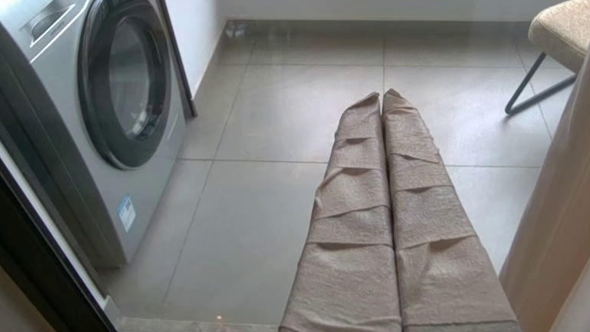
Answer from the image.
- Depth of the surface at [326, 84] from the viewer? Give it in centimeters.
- The surface at [326, 84] sits about 179.2 centimeters away.
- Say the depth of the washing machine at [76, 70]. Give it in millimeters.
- Approximately 1072 millimeters.
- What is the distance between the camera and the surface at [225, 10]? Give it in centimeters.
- About 202.3 centimeters from the camera.
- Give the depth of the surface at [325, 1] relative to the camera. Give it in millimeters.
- 1929 millimeters or so.
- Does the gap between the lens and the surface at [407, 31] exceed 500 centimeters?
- no
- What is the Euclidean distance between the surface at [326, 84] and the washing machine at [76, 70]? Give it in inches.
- approx 36.3 inches
